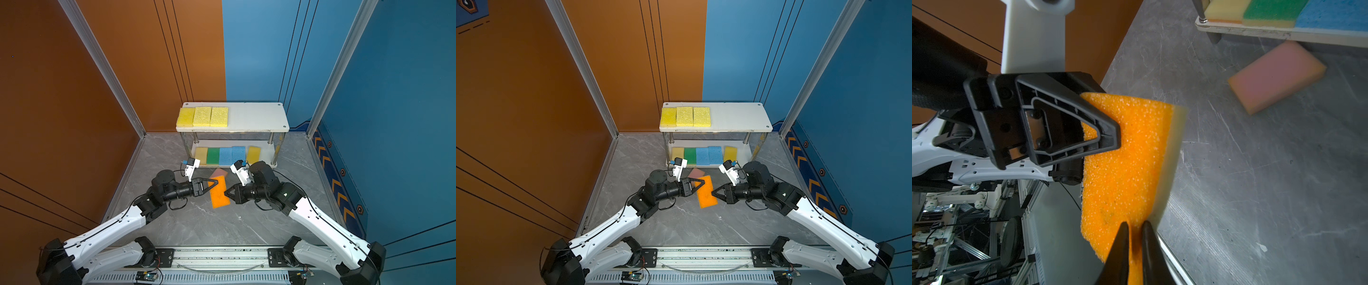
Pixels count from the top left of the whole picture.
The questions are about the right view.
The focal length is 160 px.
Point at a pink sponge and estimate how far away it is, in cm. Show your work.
Location: (1277, 76)
Edge pixels: (1264, 55), (1289, 94)
Size in pixels = sqrt((1289 - 1264)^2 + (94 - 55)^2) = 46 px
True size: about 7.5 cm
Depth = focal length * true size / size in pixels = 160 * 7.5 / 46 = 26.1 cm
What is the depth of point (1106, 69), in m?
0.702
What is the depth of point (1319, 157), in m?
0.220
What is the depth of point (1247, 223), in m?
0.253
